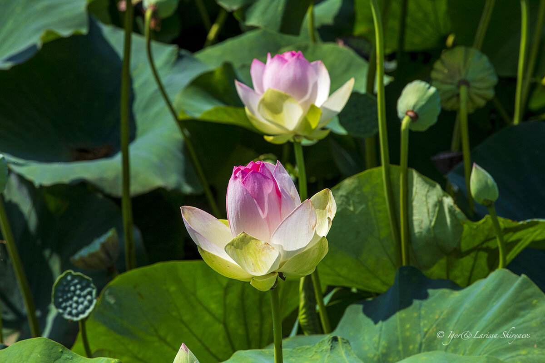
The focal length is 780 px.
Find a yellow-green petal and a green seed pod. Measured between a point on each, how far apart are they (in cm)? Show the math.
Yellow-green petal: at (253, 254), depth ≈ 77.1 cm
Green seed pod: at (465, 74), depth ≈ 130.4 cm
Difference across the image ≈ 42.4 cm
Depth difference = 130.4 - 77.1 = 53.3 cm
Total distance = √(difference across the image² + depth difference²) = √(42.4² + 53.3²) = 68.1 cm
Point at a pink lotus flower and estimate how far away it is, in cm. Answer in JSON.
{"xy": [263, 227], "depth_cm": 78.9}
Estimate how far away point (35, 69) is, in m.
1.752
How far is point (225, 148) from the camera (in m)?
1.801
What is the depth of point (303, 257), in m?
0.785
